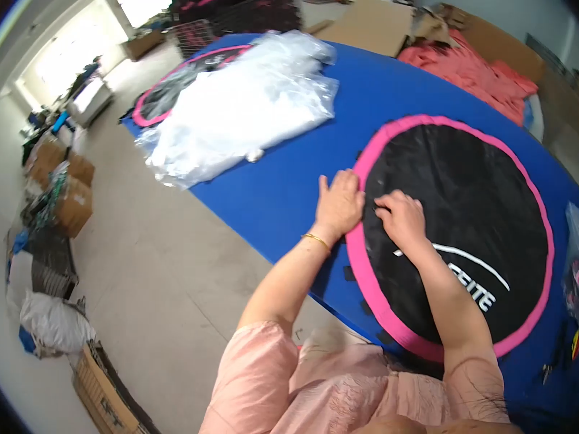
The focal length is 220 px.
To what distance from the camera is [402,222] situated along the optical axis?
391 mm

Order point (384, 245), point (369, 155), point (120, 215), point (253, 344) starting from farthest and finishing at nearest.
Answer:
point (120, 215)
point (369, 155)
point (384, 245)
point (253, 344)

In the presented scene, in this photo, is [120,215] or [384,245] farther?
[120,215]

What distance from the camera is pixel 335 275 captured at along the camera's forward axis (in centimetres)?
45.0

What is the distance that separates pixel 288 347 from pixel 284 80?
2.455 feet

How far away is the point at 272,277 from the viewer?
0.36m

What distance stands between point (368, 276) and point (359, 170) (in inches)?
10.38

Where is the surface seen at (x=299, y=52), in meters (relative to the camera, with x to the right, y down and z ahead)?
(0.035, -0.641, 0.699)

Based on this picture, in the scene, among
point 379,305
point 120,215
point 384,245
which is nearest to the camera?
point 379,305

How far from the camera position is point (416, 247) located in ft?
1.20

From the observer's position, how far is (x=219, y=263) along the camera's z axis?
3.575 feet

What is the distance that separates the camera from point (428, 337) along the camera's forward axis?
1.189 ft

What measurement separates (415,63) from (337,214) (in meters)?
1.44

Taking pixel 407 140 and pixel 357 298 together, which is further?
pixel 407 140

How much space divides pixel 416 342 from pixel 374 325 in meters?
0.11

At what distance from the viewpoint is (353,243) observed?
0.47 meters

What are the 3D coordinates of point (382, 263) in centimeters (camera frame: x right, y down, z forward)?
(19.8, 9.9, 43.9)

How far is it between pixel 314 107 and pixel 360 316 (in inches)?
22.77

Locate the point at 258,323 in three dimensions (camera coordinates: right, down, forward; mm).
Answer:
(-44, 150, 288)

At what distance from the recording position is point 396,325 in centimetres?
37.6

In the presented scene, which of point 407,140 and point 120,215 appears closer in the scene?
point 407,140

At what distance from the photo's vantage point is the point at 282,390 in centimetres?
21.7

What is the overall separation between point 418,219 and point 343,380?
1.055 feet
